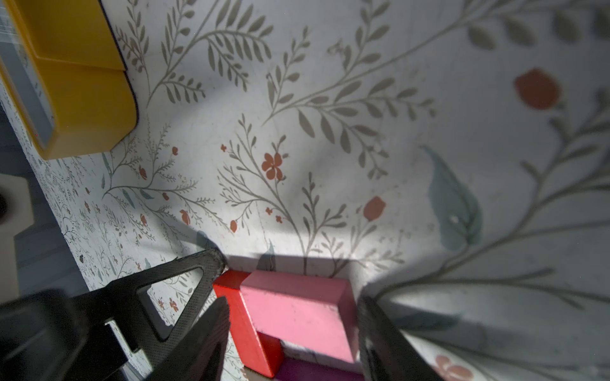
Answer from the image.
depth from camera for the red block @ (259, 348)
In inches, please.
Approx. 5.1 in.

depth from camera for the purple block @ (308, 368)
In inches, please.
Approx. 4.9 in.

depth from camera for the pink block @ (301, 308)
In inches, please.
Approx. 3.8 in.

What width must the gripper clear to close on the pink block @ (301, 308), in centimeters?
Approx. 3.2 cm.

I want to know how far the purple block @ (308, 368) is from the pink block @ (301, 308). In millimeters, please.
Approx. 56 mm.

